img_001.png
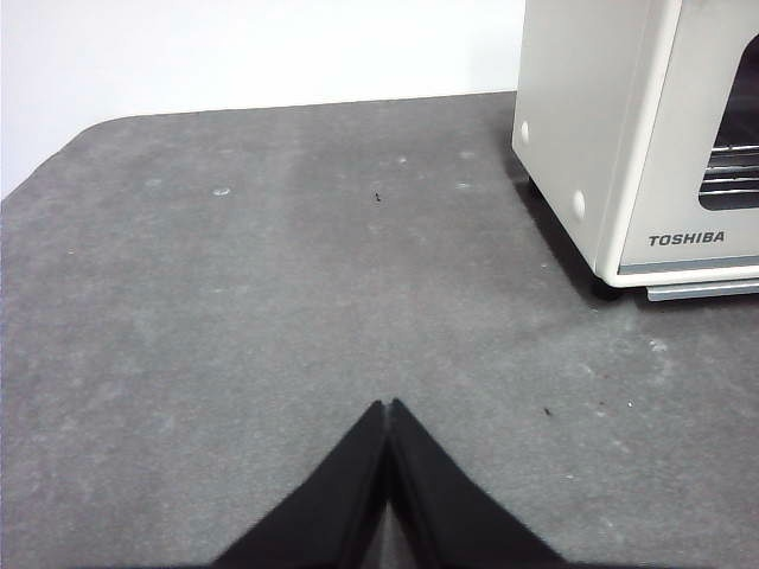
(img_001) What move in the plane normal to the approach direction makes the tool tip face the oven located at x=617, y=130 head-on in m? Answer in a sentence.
Shift it 0.113 meters right and 0.049 meters up.
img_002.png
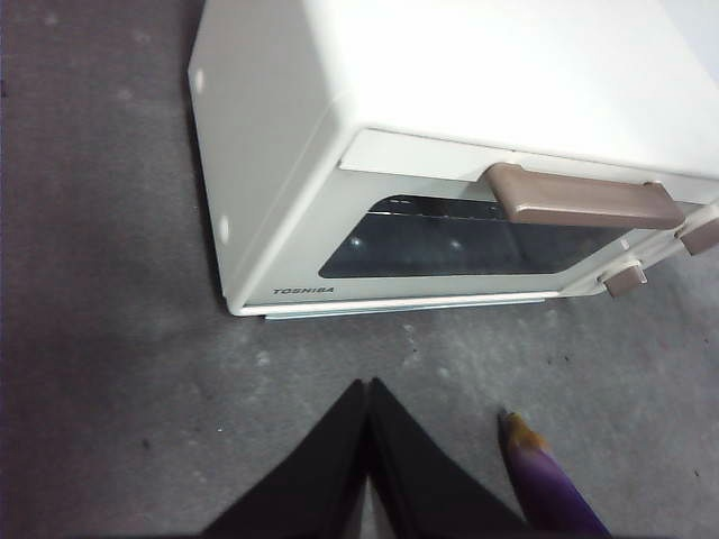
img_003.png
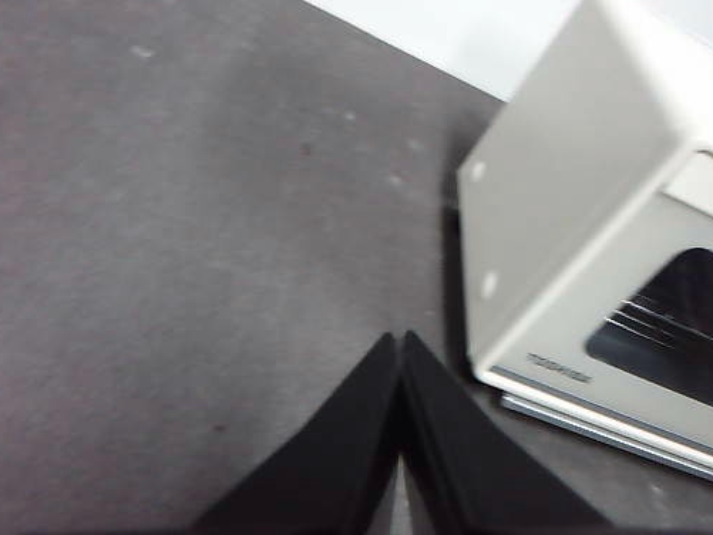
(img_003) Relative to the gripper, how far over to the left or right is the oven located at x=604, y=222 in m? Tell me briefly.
Close to 0.093 meters right.
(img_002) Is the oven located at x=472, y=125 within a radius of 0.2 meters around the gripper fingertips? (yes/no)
yes
